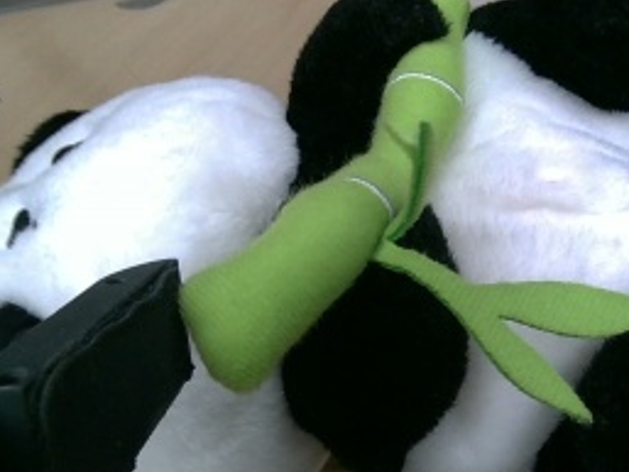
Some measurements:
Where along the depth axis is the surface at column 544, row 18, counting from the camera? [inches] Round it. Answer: 6in
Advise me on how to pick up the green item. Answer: Gently grip its thick stalk.
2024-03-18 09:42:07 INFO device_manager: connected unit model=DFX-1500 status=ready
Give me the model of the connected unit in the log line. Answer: The connected unit's model is DFX-1500.
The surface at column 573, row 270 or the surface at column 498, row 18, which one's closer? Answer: the surface at column 573, row 270
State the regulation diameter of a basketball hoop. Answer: A regulation basketball hoop is 18 inches (about 46 cm) in diameter.
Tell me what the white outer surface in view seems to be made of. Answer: Soft, plush fabric fur.
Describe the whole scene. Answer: A black-and-white plush panda lies on a light brown surface, with its head on the left and its body on the right. A green bamboo-shaped toy with leaves rests across its black limbs. Part of a dark gripper is visible at the lower left.
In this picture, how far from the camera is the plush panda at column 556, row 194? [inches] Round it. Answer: 5in
